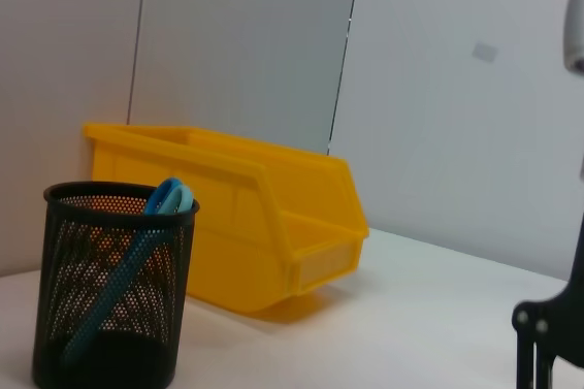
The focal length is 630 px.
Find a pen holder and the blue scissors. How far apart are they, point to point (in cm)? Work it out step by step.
Pen holder: at (111, 255), depth: about 31.8 cm
Blue scissors: at (171, 198), depth: about 34.2 cm
Offset in the image plane: about 3.7 cm
Depth offset = 34.2 - 31.8 = 2.4 cm
Straight-line distance = sqrt(offset in the image plane^2 + depth offset^2) = sqrt(3.7^2 + 2.4^2) = 4.4 cm
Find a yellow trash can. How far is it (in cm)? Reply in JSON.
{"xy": [282, 227], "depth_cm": 44.1}
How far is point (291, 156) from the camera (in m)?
0.574
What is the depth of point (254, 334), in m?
0.446
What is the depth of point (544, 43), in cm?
76.9
